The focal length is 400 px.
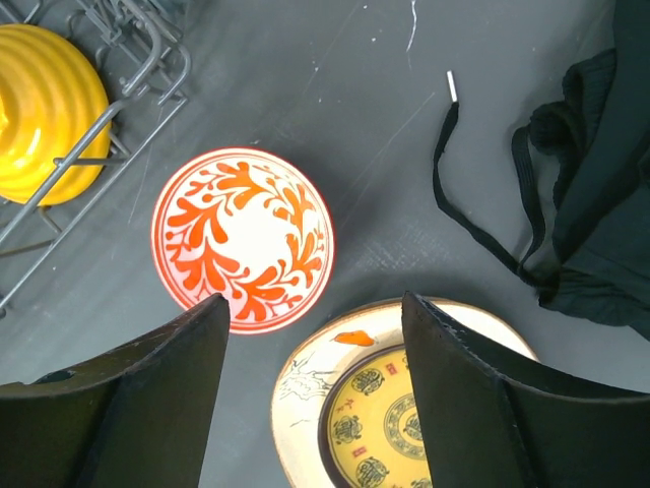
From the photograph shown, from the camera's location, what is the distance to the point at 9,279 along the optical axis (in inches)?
12.96

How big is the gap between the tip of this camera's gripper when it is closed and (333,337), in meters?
0.13

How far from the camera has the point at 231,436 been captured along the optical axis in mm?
337

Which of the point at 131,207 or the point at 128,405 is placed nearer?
the point at 128,405

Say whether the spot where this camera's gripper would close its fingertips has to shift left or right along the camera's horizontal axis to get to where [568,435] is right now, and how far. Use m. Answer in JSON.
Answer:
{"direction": "right", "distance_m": 0.036}

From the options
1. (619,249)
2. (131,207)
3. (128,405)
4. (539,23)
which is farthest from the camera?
(131,207)

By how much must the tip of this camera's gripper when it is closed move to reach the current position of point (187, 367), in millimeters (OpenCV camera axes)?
(-32, 11, -47)

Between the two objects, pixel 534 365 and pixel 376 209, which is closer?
pixel 534 365

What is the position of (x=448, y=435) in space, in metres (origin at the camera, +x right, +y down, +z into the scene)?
(0.030, 0.046, 0.097)

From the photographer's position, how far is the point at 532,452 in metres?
0.06

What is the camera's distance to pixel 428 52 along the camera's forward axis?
26.3 centimetres

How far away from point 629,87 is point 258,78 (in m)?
0.22

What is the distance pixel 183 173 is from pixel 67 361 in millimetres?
223

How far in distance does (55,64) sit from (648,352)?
17.99 inches

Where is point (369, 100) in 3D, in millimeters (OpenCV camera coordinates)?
(30, -101, 272)

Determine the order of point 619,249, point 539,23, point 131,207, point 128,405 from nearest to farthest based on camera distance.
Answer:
1. point 128,405
2. point 619,249
3. point 539,23
4. point 131,207

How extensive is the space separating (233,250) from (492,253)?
18.5 centimetres

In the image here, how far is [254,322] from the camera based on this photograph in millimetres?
256

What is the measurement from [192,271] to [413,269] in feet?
0.51

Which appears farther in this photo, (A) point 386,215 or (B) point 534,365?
(A) point 386,215

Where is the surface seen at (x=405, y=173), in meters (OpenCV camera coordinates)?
(0.057, -0.052, 0.279)

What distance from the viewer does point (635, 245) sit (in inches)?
8.46

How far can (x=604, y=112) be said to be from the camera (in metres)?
0.20

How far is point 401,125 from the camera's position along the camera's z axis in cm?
27.3

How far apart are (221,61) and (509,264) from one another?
247mm

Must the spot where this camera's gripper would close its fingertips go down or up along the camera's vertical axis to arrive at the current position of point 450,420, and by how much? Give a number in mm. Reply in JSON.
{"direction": "down", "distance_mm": 22}

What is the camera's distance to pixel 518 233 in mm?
279
